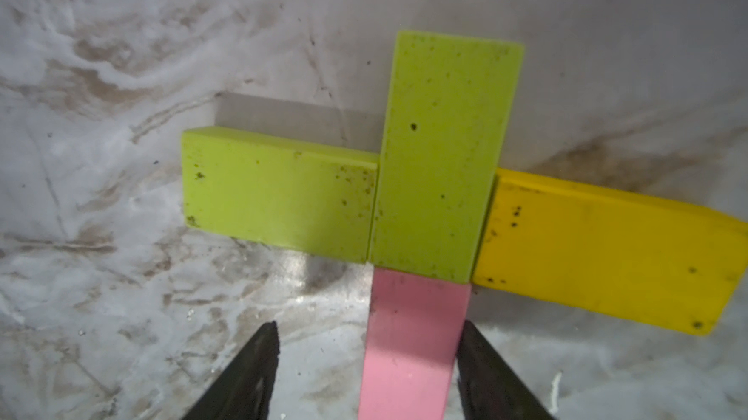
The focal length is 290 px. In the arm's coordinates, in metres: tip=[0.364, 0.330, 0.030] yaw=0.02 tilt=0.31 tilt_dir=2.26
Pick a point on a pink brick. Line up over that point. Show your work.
Pink brick: at (410, 346)
Where the gripper would land: (369, 338)
Error right in the picture ≈ 0.014 m
Error up in the picture ≈ 0.004 m
Picture right, in the arm's axes = (cos(yaw), sin(yaw)) = (cos(0.02), sin(0.02)) = (1.000, 0.020)
Picture up, in the arm's axes = (-sin(yaw), cos(yaw)) = (-0.020, 1.000)
Move = error right * picture right + error up * picture up = 0.014 * (1.000, 0.020) + 0.004 * (-0.020, 1.000) = (0.014, 0.004) m
New position = tip + move = (0.364, 0.330) + (0.014, 0.004) = (0.378, 0.334) m
Length of the move = sqrt(0.014^2 + 0.004^2) = 0.015 m
Lined up already (within 0.02 m)? 0.015 < 0.02, so yes
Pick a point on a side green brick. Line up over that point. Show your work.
Side green brick: at (279, 195)
Where the gripper would land: (369, 338)
Error right in the picture ≈ -0.026 m
Error up in the picture ≈ 0.047 m
Picture right, in the arm's axes = (cos(yaw), sin(yaw)) = (cos(0.02), sin(0.02)) = (1.000, 0.020)
Picture up, in the arm's axes = (-sin(yaw), cos(yaw)) = (-0.020, 1.000)
Move = error right * picture right + error up * picture up = -0.026 * (1.000, 0.020) + 0.047 * (-0.020, 1.000) = (-0.027, 0.046) m
New position = tip + move = (0.364, 0.330) + (-0.027, 0.046) = (0.337, 0.376) m
Length of the move = sqrt((-0.027)^2 + 0.046^2) = 0.053 m
Lined up already (within 0.02 m)? 0.053 >= 0.02, so no
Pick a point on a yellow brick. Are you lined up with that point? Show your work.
Yellow brick: at (606, 248)
Where the gripper would land: (369, 338)
Error right in the picture ≈ 0.061 m
Error up in the picture ≈ 0.038 m
Picture right, in the arm's axes = (cos(yaw), sin(yaw)) = (cos(0.02), sin(0.02)) = (1.000, 0.020)
Picture up, in the arm's axes = (-sin(yaw), cos(yaw)) = (-0.020, 1.000)
Move = error right * picture right + error up * picture up = 0.061 * (1.000, 0.020) + 0.038 * (-0.020, 1.000) = (0.060, 0.039) m
New position = tip + move = (0.364, 0.330) + (0.060, 0.039) = (0.424, 0.369) m
Length of the move = sqrt(0.060^2 + 0.039^2) = 0.072 m
Lined up (within 0.02 m)? 0.072 >= 0.02, so no
